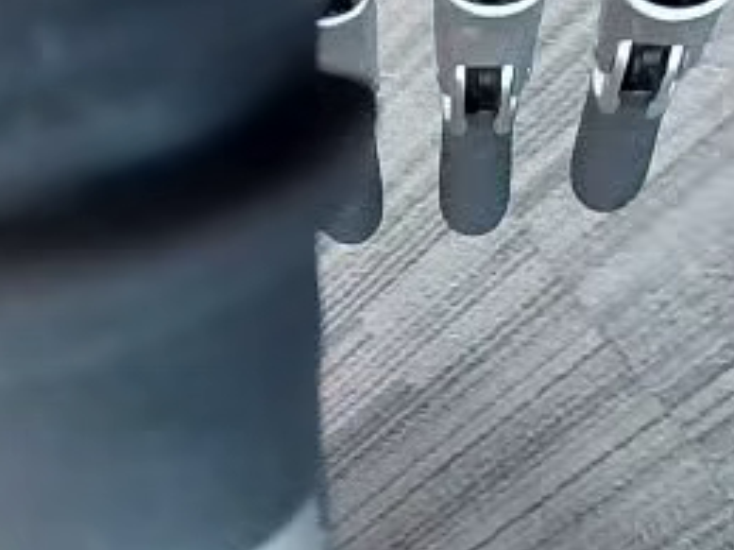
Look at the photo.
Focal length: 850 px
Please estimate how far the spot at 488,250 lies from the spot at 599,267. Use metres.
Answer: 0.075 m
The spot at 562,228 and the spot at 403,250: distance, in metres?
Answer: 0.111 m
I'd like the distance from the camera to the spot at 389,378. Use metres.
Answer: 0.608 m
Determine whether the spot at 403,250 is positioned at a distance of less than 1.4 m from the camera. (yes/no)
Answer: yes
What's the depth of the spot at 488,250 in this frame, in metres?
Answer: 0.589 m
Compute the depth of the spot at 562,228 in camera coordinates. Use metres.
Answer: 0.571 m
